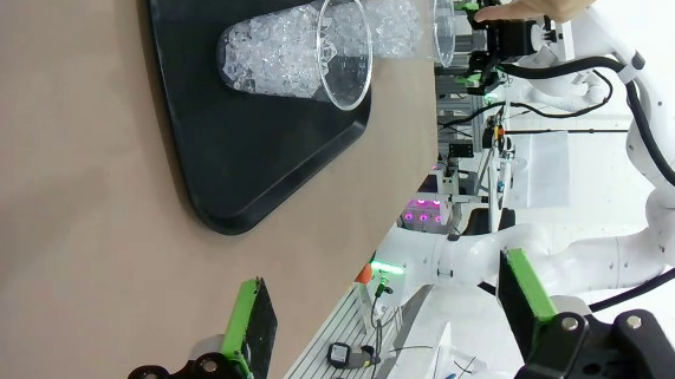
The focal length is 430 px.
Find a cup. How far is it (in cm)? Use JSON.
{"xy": [305, 51], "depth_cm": 29.2}
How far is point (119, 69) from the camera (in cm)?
24.7
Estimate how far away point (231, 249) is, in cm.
35.8
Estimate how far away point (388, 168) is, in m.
0.708
